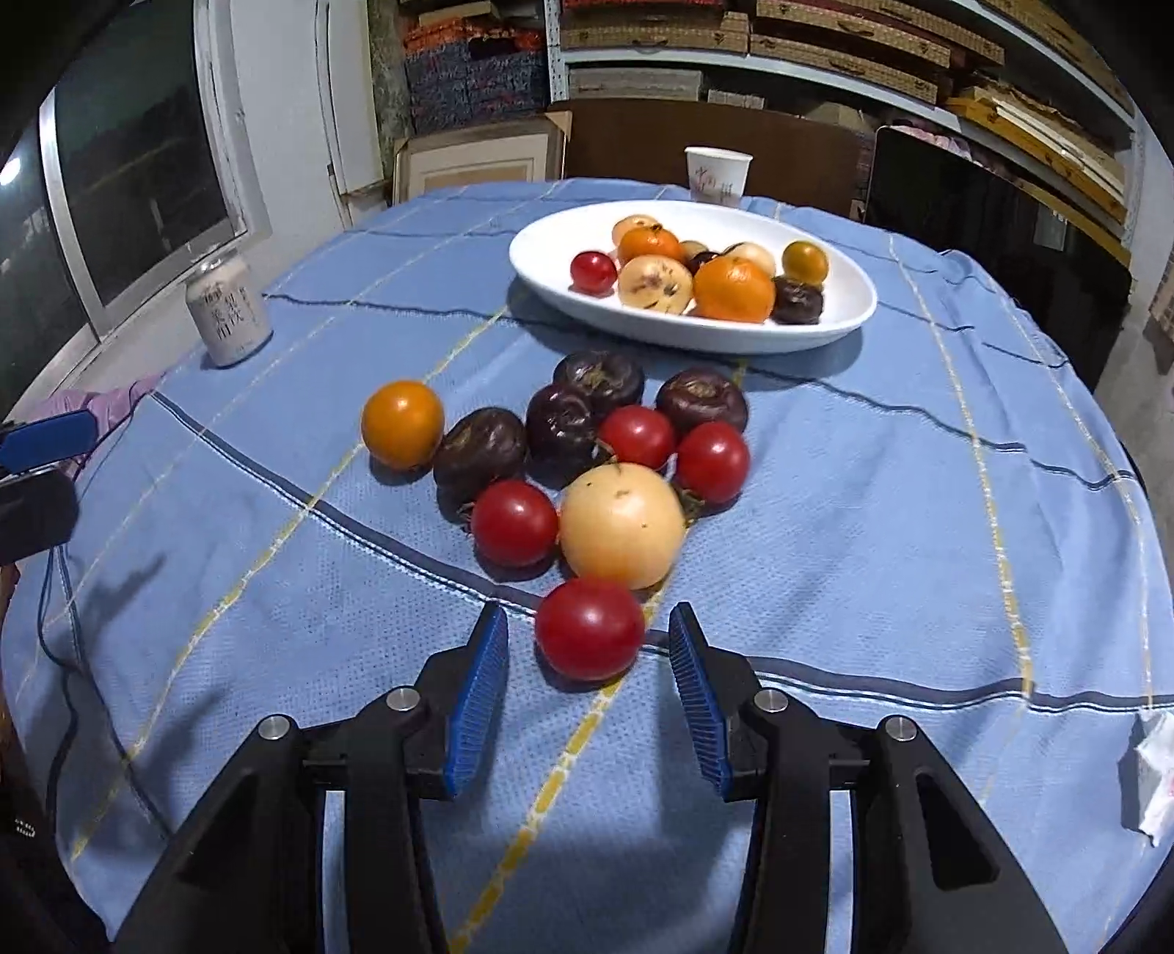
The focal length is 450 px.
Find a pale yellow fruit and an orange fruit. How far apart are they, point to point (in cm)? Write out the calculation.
Pale yellow fruit: at (621, 518), depth ~ 13.3 cm
Orange fruit: at (731, 289), depth ~ 21.4 cm
Gap in the image plane ~ 13.5 cm
Depth gap = 21.4 - 13.3 = 8.1 cm
Distance = sqrt(gap in the image plane**2 + depth gap**2) = sqrt(13.5**2 + 8.1**2) = 15.7 cm
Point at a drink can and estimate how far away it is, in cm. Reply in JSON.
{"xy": [226, 310], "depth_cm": 24.5}
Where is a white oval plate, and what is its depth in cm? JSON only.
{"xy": [544, 249], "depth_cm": 29.2}
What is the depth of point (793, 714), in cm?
7.2
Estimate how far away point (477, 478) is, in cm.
15.6
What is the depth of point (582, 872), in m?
0.091
